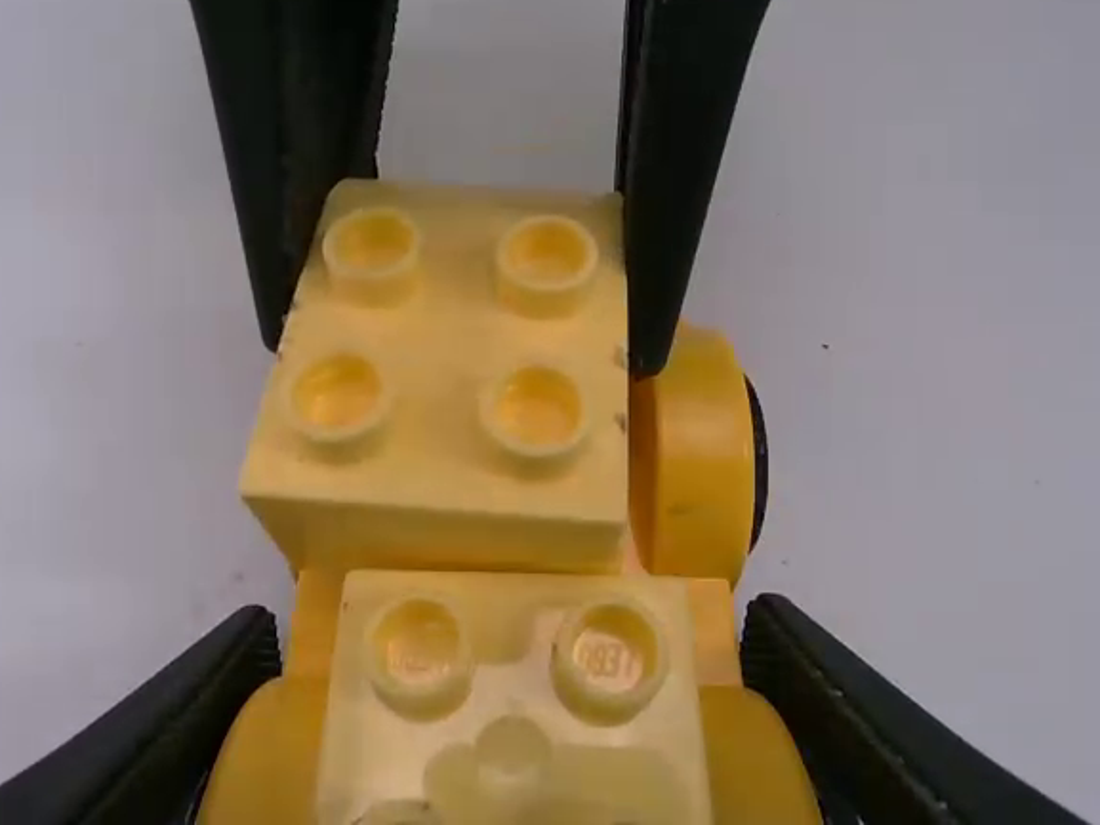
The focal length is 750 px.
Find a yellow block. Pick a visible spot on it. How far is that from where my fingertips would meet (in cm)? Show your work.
Where the fingertips would meet: at (510, 644), depth ≈ 9.5 cm
Yellow block: at (519, 675), depth ≈ 6.4 cm
Ahead = object depth - fingertip depth = 6.4 - 9.5 = -3.1 cm
Right of the fingertips ≈ 0.1 cm
Down from the fingertips ≈ -0.8 cm
Distance = √(ahead² + right² + down²) = √((-3.1)² + 0.1² + (-0.8)²) = 3.2 cm
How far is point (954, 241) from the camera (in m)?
0.145
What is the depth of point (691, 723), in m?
0.062
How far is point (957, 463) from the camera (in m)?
0.120
